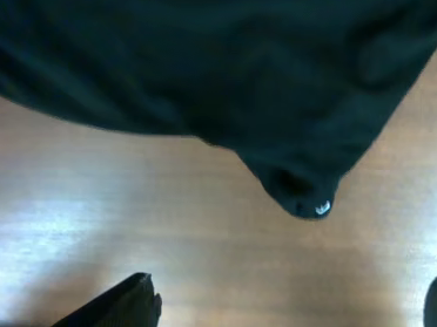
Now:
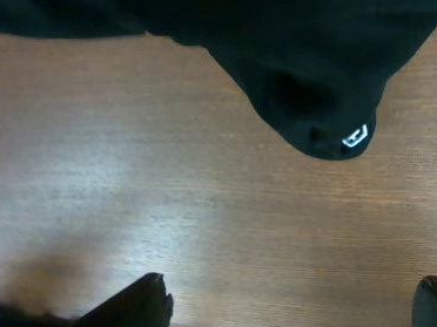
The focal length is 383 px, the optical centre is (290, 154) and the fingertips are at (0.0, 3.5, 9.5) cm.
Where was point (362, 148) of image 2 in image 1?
[326, 214]
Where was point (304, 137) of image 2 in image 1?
[293, 208]
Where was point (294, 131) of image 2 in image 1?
[288, 204]
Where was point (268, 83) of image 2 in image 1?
[274, 175]
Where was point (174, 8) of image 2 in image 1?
[211, 129]
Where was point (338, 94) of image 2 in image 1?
[315, 184]
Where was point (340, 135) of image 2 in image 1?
[314, 207]
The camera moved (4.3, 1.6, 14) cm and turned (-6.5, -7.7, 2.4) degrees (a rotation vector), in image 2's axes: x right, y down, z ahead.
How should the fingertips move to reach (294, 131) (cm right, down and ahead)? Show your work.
Match in image 1: (288, 204)
Lens distortion: small
Without the rotation = (288, 204) rotated by (6.5, 7.7, -2.4) degrees = (341, 159)
Parallax in x = 341 - 294 = 47 px
Pixels from centre = 341 - 290 = 51 px
Depth = (focal length * move right - pixels from centre * move ahead) / parallax = (383 * 4.3 - 51 * 14) / 47 = (1646.9 - 714) / 47 = 932.9 / 47 = 19.8 cm
Right of the camera = (x - centre x) * depth / focal length = (294 - 290) * 19.8 / 383 = 0.2 cm
Down from the camera = (y - centre y) * depth / focal length = (131 - 154) * 19.8 / 383 = -1.2 cm
From the fingertips = (right, down, depth) - fingertips = (0.2, -1.2, 19.8) - (0.0, 3.5, 9.5) = (0.2, -4.7, 10.3) cm
Would the fingertips close on that exact spot? no
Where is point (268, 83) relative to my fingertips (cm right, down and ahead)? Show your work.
Match in image 1: (274, 175)
Lens distortion: small
Without the rotation = (274, 175) rotated by (6.5, 7.7, -2.4) degrees = (326, 131)
Parallax in x = 326 - 268 = 58 px
Pixels from centre = 326 - 290 = 36 px
Depth = (focal length * move right - pixels from centre * move ahead) / parallax = (383 * 4.3 - 36 * 14) / 58 = (1646.9 - 504) / 58 = 1142.9 / 58 = 19.7 cm
Right of the camera = (x - centre x) * depth / focal length = (268 - 290) * 19.7 / 383 = -1.1 cm
Down from the camera = (y - centre y) * depth / focal length = (83 - 154) * 19.7 / 383 = -3.7 cm
From the fingertips = (right, down, depth) - fingertips = (-1.1, -3.7, 19.7) - (0.0, 3.5, 9.5) = (-1.1, -7.2, 10.2) cm
Would the fingertips close on that exact spot? no
